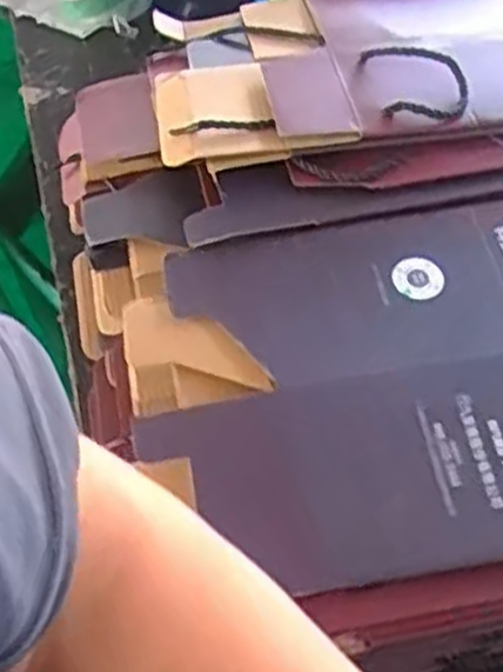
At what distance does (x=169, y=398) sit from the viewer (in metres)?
0.471

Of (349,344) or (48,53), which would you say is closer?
(349,344)

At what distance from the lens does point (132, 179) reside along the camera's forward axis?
0.572 meters

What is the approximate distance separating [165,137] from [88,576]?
29.9 centimetres

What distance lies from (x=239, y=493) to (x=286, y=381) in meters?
0.061

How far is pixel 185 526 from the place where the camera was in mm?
336

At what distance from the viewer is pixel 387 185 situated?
20.52 inches

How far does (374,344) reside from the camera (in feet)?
1.526

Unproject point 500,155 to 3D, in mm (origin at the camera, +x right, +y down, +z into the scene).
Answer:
(145, -105, 524)

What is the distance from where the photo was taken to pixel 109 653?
309 mm

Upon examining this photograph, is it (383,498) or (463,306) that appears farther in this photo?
(463,306)

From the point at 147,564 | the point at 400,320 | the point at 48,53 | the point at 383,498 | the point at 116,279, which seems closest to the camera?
the point at 147,564

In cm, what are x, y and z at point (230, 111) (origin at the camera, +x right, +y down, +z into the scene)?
(-1.2, -13.4, 52.8)

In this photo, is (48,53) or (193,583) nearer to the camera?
(193,583)

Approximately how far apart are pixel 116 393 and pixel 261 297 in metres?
0.104

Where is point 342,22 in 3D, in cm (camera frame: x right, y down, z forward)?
(6.2, -21.3, 59.7)

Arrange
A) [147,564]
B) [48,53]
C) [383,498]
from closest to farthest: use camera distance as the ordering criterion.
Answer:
[147,564], [383,498], [48,53]

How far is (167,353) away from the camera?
475 mm

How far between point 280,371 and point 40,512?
208 mm

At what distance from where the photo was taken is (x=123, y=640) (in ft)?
1.020

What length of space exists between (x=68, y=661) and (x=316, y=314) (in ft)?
0.754

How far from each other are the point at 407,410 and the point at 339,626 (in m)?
0.102

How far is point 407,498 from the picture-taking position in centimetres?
42.2
